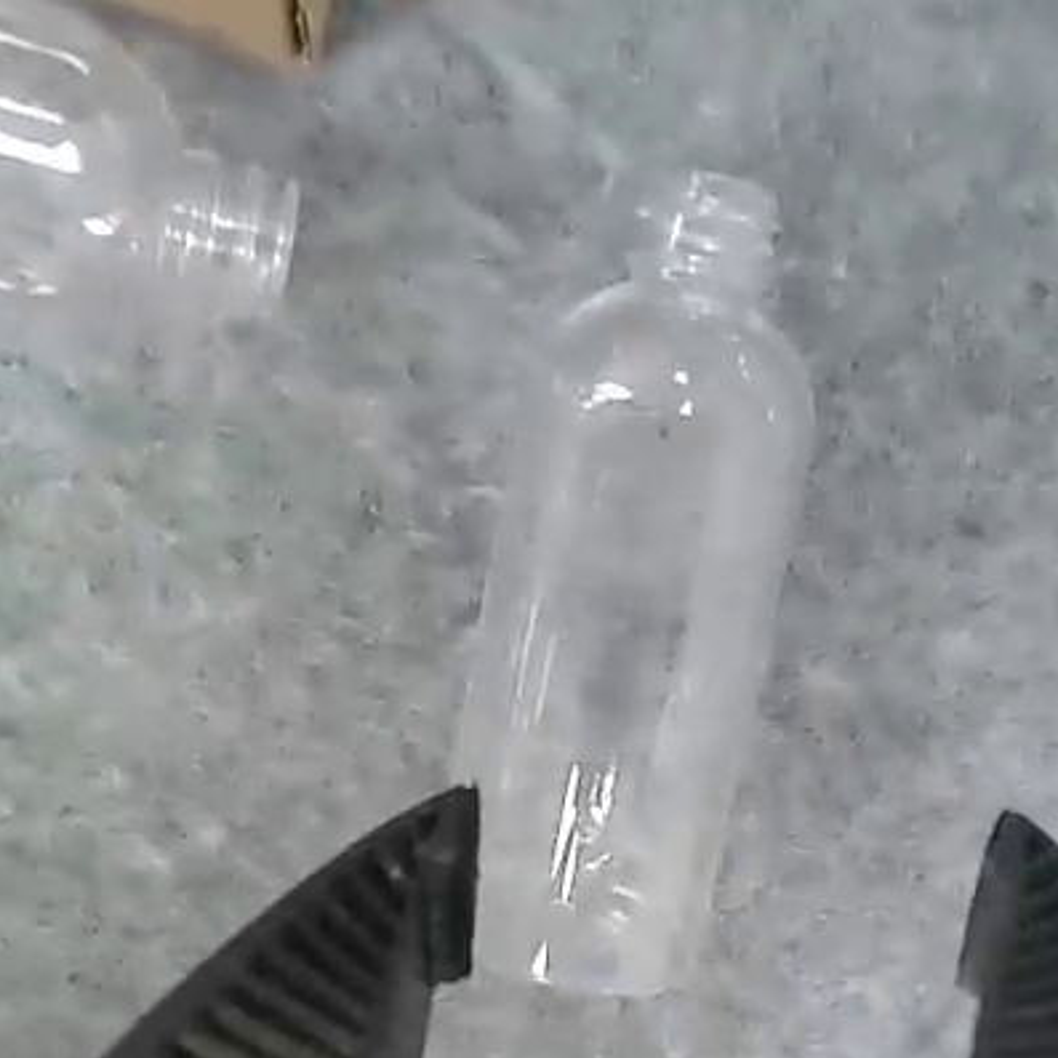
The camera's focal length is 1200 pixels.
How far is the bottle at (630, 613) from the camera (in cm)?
20.0
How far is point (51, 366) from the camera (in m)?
0.175
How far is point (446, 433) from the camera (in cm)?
18.7
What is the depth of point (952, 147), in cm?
19.3
